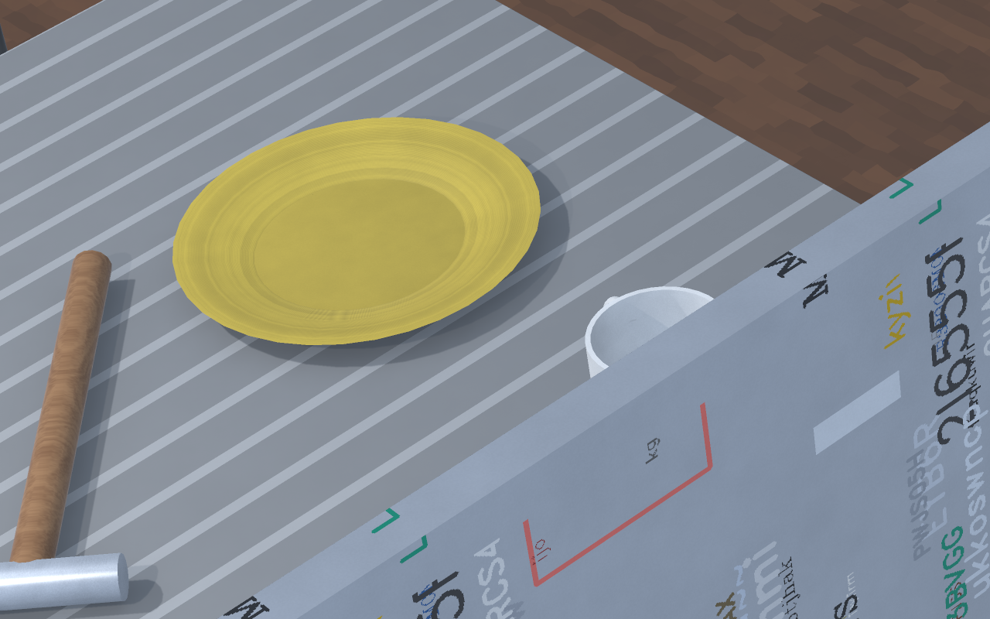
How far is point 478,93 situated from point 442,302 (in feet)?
0.788

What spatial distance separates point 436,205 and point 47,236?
25.6 cm

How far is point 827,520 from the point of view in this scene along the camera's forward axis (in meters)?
1.260

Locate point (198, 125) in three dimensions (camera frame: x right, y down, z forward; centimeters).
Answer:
(-19.9, -12.3, 221.5)

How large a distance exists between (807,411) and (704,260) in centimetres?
80.7

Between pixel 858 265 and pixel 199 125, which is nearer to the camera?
pixel 858 265

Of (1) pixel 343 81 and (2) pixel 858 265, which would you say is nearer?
(2) pixel 858 265

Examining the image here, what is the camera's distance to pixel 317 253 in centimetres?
207.8

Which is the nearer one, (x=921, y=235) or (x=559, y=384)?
(x=921, y=235)

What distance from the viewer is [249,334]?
6.565ft

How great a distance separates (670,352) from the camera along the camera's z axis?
1172 millimetres

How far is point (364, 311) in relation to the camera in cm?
202.2

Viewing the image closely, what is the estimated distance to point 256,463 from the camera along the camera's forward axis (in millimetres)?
1933

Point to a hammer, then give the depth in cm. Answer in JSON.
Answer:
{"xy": [55, 463], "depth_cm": 192.1}

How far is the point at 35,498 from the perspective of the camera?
1896 millimetres

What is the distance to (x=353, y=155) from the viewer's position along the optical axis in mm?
2145

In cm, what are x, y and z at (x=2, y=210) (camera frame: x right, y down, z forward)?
(-32.3, -6.5, 216.9)

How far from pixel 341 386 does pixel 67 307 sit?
0.614ft
